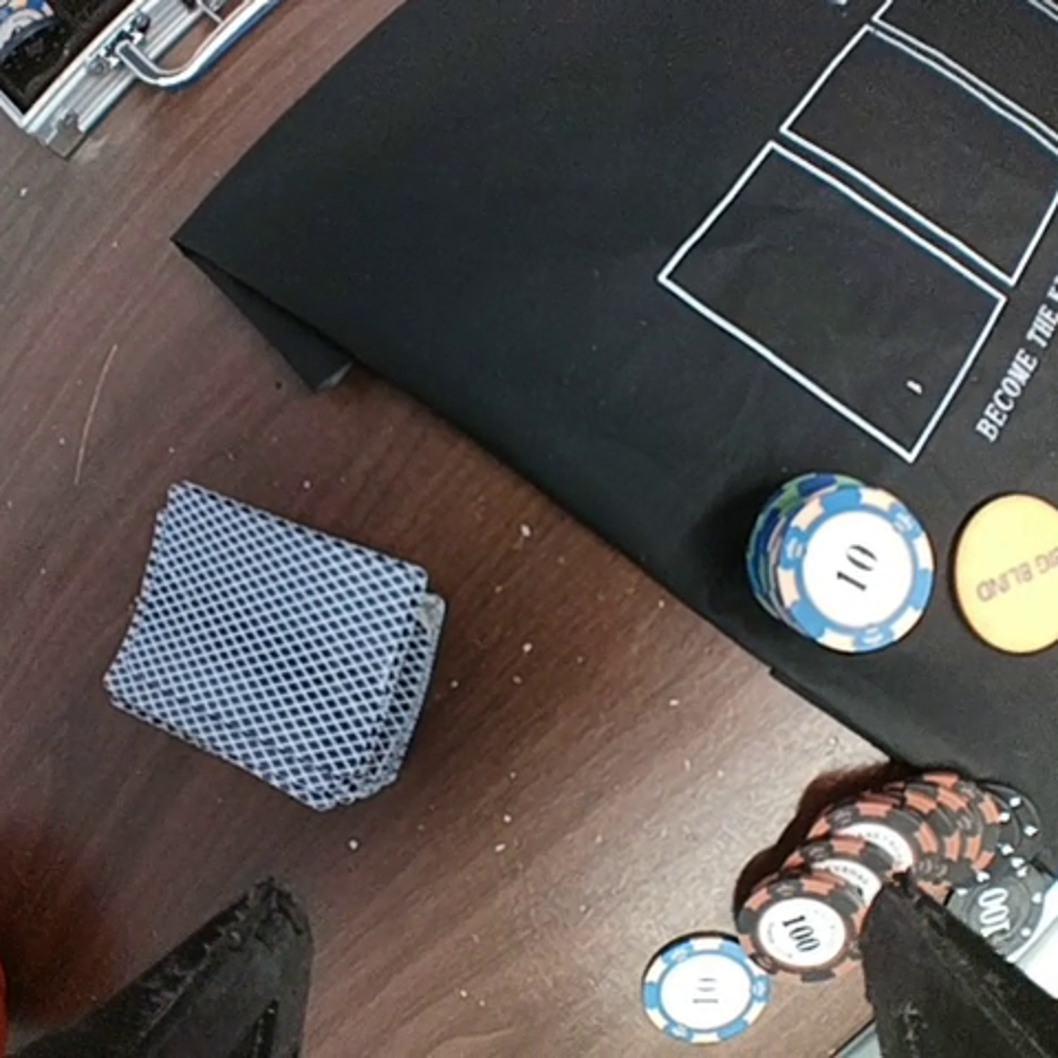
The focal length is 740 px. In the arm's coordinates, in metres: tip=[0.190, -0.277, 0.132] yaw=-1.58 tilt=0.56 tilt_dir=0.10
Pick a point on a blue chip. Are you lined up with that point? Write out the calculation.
Blue chip: pixel (706, 986)
Spot straight below the gripper: (619, 774)
Gap right in the image ≈ 0.027 m
Gap up in the image ≈ -0.071 m
Image right, in the arm's axes = (cos(yaw), sin(yaw)) = (cos(-1.58), sin(-1.58)) = (-0.009, -1.000)
Image up, in the arm's axes = (-sin(yaw), cos(yaw)) = (1.000, -0.009)
Move = gap right × image right + gap up × image up = 0.027 × (-0.009, -1.000) + (-0.071) × (1.000, -0.009) = (-0.071, -0.026) m
Goal = tip + move = (0.190, -0.277) + (-0.071, -0.026) = (0.119, -0.303) m
Length of the move = √((-0.071)² + (-0.026)²) = 0.076 m
Lined up (within 0.02 m)? 0.076 ≥ 0.02, so no
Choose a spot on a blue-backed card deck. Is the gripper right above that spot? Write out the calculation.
Blue-backed card deck: pixel (274, 640)
Spot straight below the gripper: (619, 774)
Gap right in the image ≈ -0.097 m
Gap up in the image ≈ 0.039 m
Image right, in the arm's axes = (cos(yaw), sin(yaw)) = (cos(-1.58), sin(-1.58)) = (-0.009, -1.000)
Image up, in the arm's axes = (-sin(yaw), cos(yaw)) = (1.000, -0.009)
Move = gap right × image right + gap up × image up = -0.097 × (-0.009, -1.000) + 0.039 × (1.000, -0.009) = (0.040, 0.097) m
Goal = tip + move = (0.190, -0.277) + (0.040, 0.097) = (0.230, -0.180) m
Length of the move = √(0.040² + 0.097²) = 0.105 m
Lined up (within 0.02 m)? 0.105 ≥ 0.02, so no
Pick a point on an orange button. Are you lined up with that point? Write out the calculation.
Orange button: pixel (1017, 574)
Spot straight below the gripper: (619, 774)
Gap right in the image ≈ 0.123 m
Gap up in the image ≈ 0.056 m
Image right, in the arm's axes = (cos(yaw), sin(yaw)) = (cos(-1.58), sin(-1.58)) = (-0.009, -1.000)
Image up, in the arm's axes = (-sin(yaw), cos(yaw)) = (1.000, -0.009)
Move = gap right × image right + gap up × image up = 0.123 × (-0.009, -1.000) + 0.056 × (1.000, -0.009) = (0.055, -0.124) m
Goal = tip + move = (0.190, -0.277) + (0.055, -0.124) = (0.245, -0.401) m
Length of the move = √(0.055² + (-0.124)²) = 0.136 m
Lined up (within 0.02 m)? 0.136 ≥ 0.02, so no
